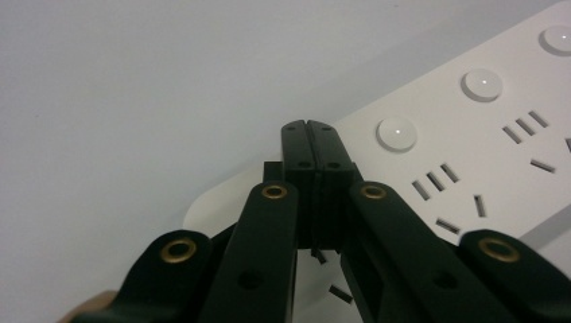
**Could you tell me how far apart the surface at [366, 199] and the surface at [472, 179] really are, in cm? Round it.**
Roughly 5 cm

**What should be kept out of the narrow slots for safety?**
Metal objects and fingers

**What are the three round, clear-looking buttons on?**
The white power strip

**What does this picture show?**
A black gripper with its jaws closed is held over a white power strip with round buttons and slotted sockets on a pale surface.

